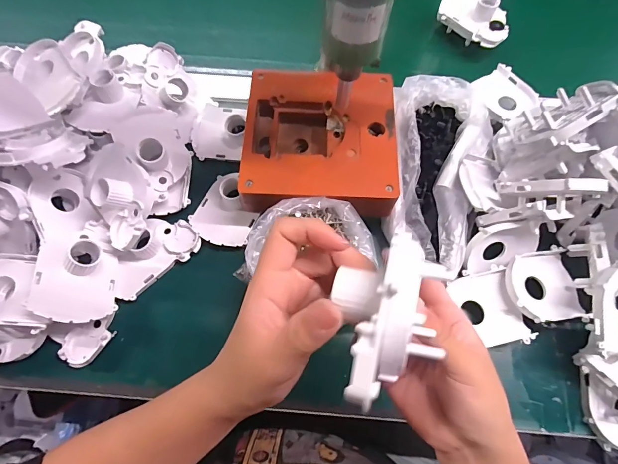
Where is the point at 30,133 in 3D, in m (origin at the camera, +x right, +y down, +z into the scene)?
(-0.252, -0.089, 0.325)

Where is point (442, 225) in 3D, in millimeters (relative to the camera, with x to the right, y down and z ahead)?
(130, -7, 352)

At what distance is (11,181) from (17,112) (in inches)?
2.53

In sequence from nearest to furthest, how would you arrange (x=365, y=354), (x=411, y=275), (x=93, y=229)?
(x=365, y=354)
(x=411, y=275)
(x=93, y=229)

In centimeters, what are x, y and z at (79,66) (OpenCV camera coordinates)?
(-25.5, -18.4, 39.9)

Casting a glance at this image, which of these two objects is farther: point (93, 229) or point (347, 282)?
point (93, 229)

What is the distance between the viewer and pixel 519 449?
0.752ft

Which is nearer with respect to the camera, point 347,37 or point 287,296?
point 287,296

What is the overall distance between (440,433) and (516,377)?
16.3 centimetres

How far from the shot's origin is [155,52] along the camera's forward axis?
0.392 metres

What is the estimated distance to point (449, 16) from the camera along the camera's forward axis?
477mm

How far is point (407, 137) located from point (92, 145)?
337 millimetres

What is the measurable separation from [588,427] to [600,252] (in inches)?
6.18

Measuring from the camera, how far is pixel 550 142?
12.38 inches

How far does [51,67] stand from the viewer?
0.378 metres

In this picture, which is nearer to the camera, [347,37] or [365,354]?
[365,354]

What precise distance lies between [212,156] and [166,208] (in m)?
0.083

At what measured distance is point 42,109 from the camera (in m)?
0.350

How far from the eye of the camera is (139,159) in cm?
35.6

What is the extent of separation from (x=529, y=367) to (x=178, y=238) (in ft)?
1.219

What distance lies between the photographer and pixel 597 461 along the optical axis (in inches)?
24.69

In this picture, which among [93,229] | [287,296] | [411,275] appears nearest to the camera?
[411,275]

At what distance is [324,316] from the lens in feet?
0.521
